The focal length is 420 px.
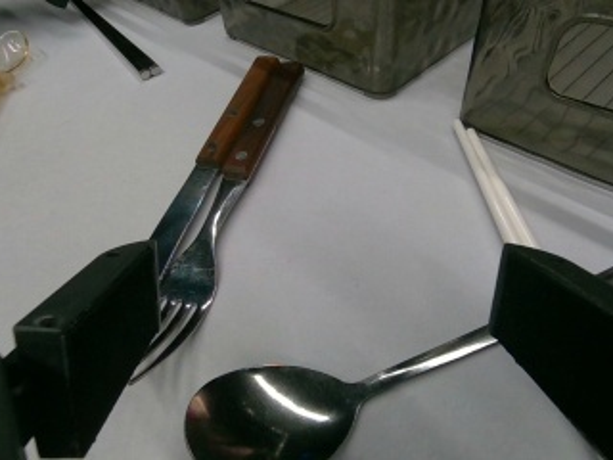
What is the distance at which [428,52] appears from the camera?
237 mm

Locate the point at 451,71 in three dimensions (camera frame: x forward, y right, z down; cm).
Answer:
(24.3, 8.3, -9.1)

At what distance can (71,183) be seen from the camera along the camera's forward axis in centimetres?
21.2

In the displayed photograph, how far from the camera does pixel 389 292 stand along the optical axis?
0.154 metres

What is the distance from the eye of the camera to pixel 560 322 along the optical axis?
7.8 centimetres

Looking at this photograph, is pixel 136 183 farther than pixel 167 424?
Yes

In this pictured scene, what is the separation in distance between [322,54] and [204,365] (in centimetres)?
18.5

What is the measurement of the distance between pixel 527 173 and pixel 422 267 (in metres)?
0.071

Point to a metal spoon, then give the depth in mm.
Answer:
(280,407), 118 mm

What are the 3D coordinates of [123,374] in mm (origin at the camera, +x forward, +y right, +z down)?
(76, -34, 27)

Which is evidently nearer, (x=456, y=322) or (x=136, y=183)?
(x=456, y=322)

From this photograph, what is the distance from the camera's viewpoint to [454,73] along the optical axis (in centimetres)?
24.2

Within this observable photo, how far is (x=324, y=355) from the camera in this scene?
140mm

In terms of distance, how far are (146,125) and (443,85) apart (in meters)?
0.171

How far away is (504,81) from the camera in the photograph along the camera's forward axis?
18.1cm

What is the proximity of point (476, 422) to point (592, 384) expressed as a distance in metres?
0.059

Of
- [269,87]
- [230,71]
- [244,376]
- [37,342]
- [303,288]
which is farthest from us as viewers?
[230,71]

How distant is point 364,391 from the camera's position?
130 millimetres
